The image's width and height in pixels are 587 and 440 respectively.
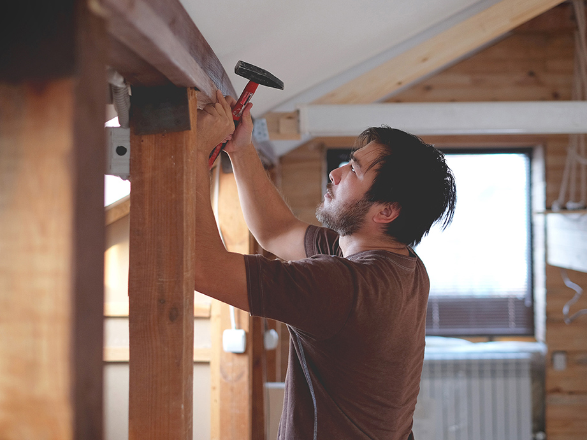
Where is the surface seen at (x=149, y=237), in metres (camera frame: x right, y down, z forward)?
(-0.24, 0.03, 0.77)

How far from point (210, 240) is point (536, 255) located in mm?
2851

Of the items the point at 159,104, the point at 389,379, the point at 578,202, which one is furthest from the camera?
the point at 578,202

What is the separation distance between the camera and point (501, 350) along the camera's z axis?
9.89ft

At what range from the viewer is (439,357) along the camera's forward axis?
299 centimetres

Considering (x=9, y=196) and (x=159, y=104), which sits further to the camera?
(x=159, y=104)

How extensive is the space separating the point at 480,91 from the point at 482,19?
138 cm

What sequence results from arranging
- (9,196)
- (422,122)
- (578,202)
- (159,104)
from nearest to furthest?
(9,196), (159,104), (422,122), (578,202)

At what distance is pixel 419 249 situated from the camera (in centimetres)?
313

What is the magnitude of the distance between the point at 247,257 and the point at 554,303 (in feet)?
9.21

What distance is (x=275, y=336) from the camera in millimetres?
2268

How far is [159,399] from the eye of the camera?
757mm

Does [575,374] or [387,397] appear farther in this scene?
[575,374]

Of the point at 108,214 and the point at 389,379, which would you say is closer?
the point at 389,379

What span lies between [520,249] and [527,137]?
75cm

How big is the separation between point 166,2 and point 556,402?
3344 millimetres

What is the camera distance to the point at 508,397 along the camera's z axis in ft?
9.86

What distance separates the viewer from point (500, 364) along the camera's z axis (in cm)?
299

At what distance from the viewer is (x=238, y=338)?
186 cm

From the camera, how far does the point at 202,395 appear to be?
6.71 ft

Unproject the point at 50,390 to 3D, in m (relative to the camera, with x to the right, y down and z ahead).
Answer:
(-0.19, 0.13, 0.37)

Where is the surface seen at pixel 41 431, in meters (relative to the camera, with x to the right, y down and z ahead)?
(-0.20, 0.17, 0.37)

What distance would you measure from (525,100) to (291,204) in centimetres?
168
